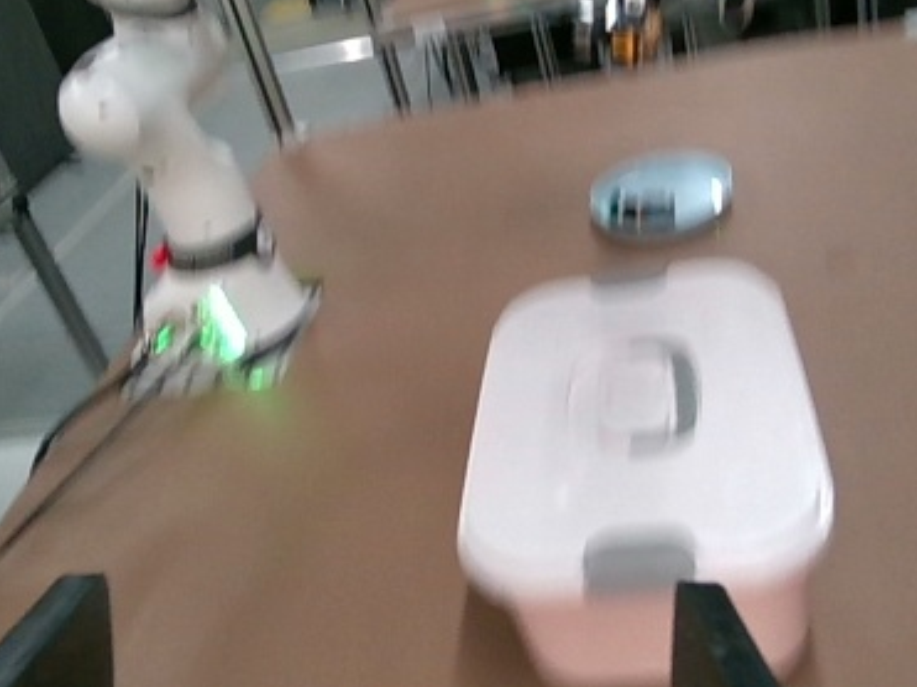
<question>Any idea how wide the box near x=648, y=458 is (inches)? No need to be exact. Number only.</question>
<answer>9</answer>
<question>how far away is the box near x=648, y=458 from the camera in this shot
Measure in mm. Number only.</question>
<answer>635</answer>
